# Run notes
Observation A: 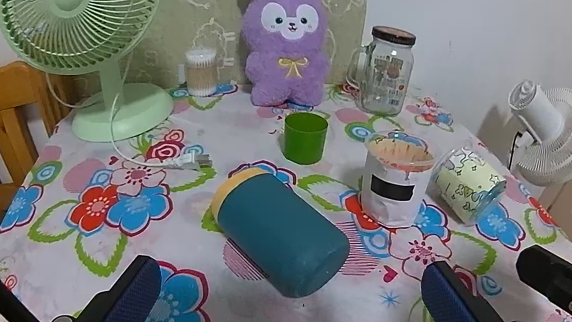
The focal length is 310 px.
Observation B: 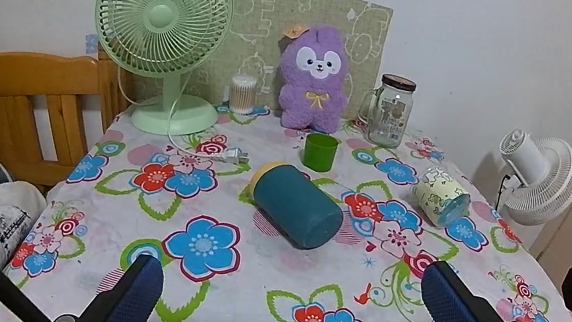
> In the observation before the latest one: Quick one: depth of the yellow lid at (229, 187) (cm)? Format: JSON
{"value_cm": 25.2}
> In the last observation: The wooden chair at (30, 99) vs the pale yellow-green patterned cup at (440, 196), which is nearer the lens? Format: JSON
{"value": "pale yellow-green patterned cup"}
